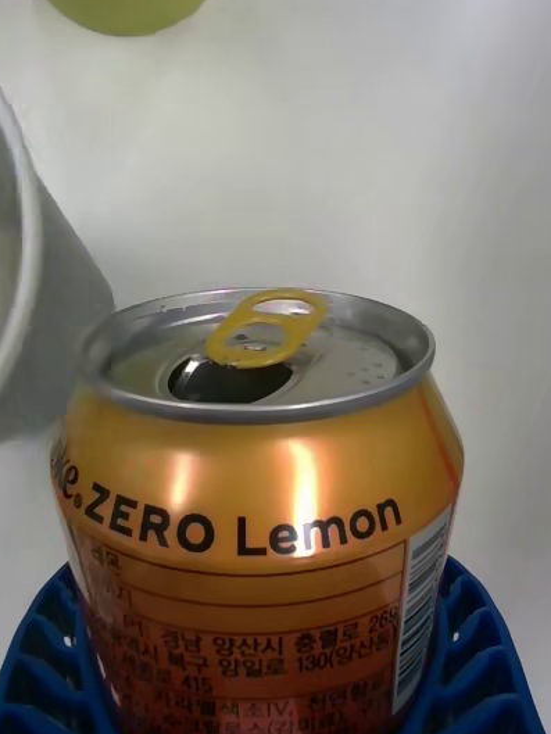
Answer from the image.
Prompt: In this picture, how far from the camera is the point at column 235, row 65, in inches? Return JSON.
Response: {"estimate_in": 17.1}

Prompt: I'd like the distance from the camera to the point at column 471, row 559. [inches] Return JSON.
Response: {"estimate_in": 16.5}

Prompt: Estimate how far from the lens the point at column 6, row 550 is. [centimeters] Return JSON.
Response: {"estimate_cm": 39.5}

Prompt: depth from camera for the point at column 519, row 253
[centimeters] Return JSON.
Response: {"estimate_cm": 44.0}

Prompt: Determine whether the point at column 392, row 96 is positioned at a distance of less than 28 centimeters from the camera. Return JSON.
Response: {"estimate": false}

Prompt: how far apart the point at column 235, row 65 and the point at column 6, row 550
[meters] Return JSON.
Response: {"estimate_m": 0.413}

